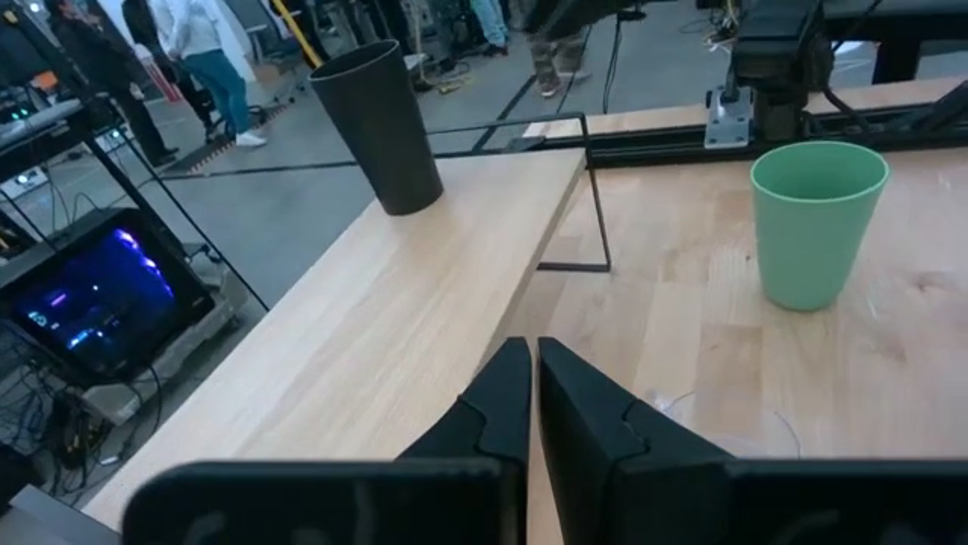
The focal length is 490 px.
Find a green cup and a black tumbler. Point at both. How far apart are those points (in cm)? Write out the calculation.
Green cup: pixel (819, 179), depth ~ 39.0 cm
Black tumbler: pixel (360, 82), depth ~ 36.3 cm
Offset across the image ~ 36.7 cm
Depth offset = 39.0 - 36.3 = 2.7 cm
Distance = sqrt(offset across the image**2 + depth offset**2) = sqrt(36.7**2 + 2.7**2) = 36.8 cm
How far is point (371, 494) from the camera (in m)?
0.035
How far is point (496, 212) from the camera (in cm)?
39.7
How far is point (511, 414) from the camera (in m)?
0.070
